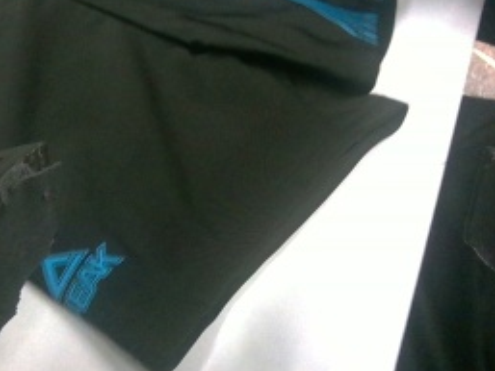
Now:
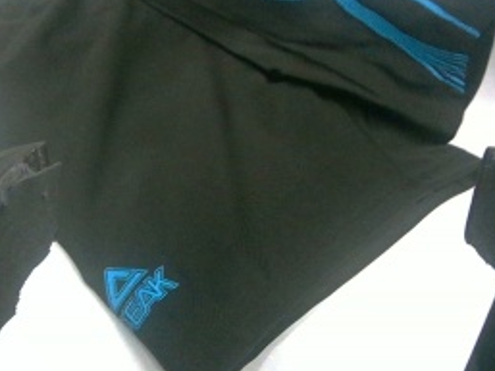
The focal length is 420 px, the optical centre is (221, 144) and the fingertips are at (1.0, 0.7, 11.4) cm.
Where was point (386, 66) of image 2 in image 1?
[304, 29]
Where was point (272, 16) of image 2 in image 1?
out of view
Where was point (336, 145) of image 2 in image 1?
[266, 106]
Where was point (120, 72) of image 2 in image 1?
[33, 59]
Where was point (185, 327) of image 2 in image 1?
[135, 301]
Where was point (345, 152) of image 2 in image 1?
[276, 112]
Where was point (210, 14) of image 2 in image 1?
out of view
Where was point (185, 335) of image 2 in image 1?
[137, 308]
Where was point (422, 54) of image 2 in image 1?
[336, 16]
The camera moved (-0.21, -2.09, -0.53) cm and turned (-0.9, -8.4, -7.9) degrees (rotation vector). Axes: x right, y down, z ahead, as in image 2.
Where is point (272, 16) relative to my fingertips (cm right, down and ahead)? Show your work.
Match in image 1: out of view, so can't triangulate
Depth: about 31.9 cm
Right of the camera = (x - centre x) * depth / focal length = (272 - 221) * 31.9 / 420 = 3.9 cm
Down from the camera = (y - centre y) * depth / focal length = (16 - 144) * 31.9 / 420 = -9.7 cm
Offset = (right, down, depth) - fingertips = (3.9, -9.7, 31.9) - (1.0, 0.7, 11.4) = (2.9, -10.4, 20.5) cm
Between the fingers? no
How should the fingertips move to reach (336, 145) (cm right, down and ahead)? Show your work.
Match in image 1: (266, 106)
Lens distortion: small
Without the rotation = (266, 106) rotated by (0.9, 8.4, 7.9) degrees = (335, 109)
Parallax in y = 109 - 145 = -36 px
Pixels from centre = 109 - 144 = -35 px
Depth = (focal length * move down - pixels from centre * move ahead) / parallax = (420 * (-2.09) - (-35) * (-0.53)) / (-36) = (-877.8 - 18.55) / (-36) = -896.35 / (-36) = 24.9 cm
Right of the camera = (x - centre x) * depth / focal length = (336 - 221) * 24.9 / 420 = 6.8 cm
Down from the camera = (y - centre y) * depth / focal length = (145 - 144) * 24.9 / 420 = 0.1 cm
Offset = (right, down, depth) - fingertips = (6.8, 0.1, 24.9) - (1.0, 0.7, 11.4) = (5.8, -0.6, 13.5) cm
Between the fingers? no
